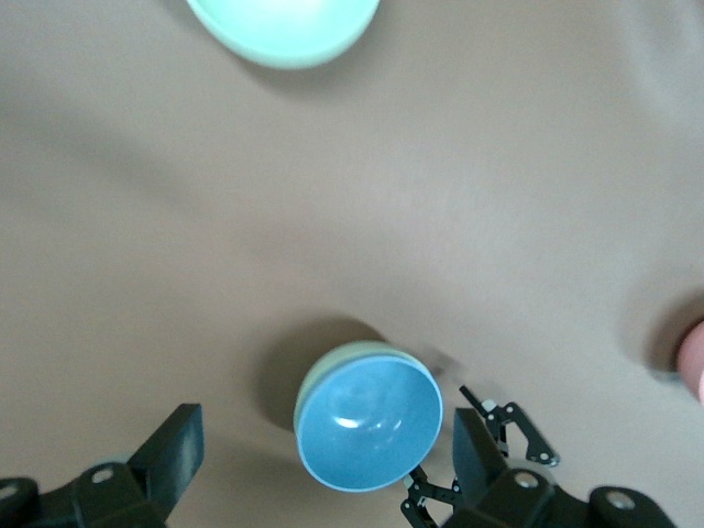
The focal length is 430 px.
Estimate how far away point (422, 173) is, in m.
0.377
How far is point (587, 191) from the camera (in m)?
0.423
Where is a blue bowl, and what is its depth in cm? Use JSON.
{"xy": [367, 418], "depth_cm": 42.1}
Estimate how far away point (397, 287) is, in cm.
40.8
